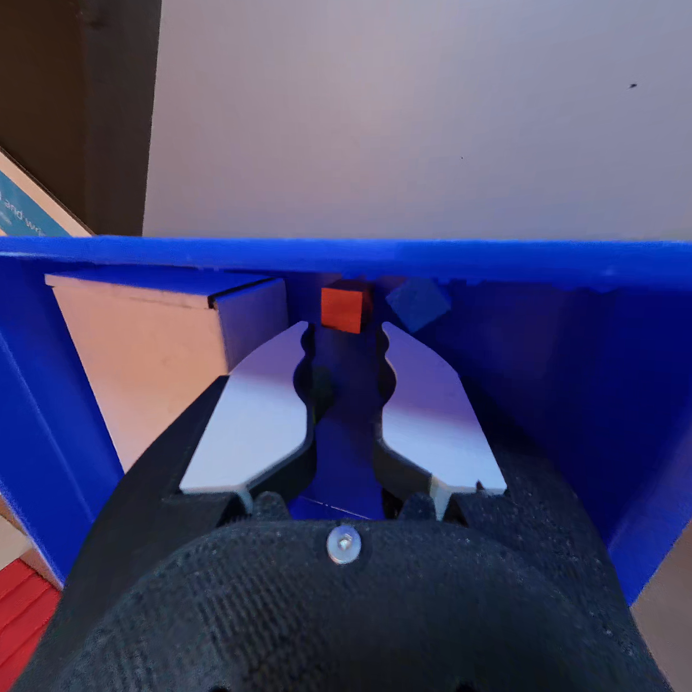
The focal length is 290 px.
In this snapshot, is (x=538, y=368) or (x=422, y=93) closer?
(x=422, y=93)

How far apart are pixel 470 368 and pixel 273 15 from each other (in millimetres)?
177

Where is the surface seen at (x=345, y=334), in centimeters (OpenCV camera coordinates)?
(-0.1, -0.6, 16.3)

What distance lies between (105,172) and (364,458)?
0.800ft

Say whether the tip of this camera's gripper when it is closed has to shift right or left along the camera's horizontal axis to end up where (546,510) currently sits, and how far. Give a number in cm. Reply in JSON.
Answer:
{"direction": "right", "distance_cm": 4.1}

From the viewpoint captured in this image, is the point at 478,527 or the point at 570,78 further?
the point at 570,78

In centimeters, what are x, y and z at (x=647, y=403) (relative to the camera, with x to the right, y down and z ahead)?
(9.9, 1.9, 9.6)

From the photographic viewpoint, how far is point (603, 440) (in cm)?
11.5

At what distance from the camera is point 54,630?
4.4cm

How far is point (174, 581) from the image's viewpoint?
1.78 inches

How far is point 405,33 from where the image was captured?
109mm

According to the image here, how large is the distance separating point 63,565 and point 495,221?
0.31 m

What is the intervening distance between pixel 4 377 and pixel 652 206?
294mm

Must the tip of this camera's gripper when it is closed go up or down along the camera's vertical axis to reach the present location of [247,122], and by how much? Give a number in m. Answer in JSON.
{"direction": "up", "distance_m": 0.099}

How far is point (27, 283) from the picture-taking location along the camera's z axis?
15.0cm

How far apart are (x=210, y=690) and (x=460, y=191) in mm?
152

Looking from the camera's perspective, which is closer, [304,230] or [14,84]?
[304,230]

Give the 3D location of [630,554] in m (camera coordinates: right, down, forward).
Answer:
(0.101, 0.074, 0.103)

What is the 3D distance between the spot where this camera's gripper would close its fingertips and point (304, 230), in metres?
0.06

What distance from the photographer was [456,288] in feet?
0.44

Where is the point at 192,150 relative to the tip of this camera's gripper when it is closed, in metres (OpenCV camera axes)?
(-0.082, -0.096, 0.011)

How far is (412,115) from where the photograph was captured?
4.63 inches

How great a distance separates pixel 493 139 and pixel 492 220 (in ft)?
0.10

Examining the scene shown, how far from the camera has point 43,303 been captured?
0.16 metres

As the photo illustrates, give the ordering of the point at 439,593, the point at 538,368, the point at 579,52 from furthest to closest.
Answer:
1. the point at 538,368
2. the point at 579,52
3. the point at 439,593

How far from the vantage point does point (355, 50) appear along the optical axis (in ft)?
0.38

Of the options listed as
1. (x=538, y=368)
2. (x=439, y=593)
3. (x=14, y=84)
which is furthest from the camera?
(x=14, y=84)
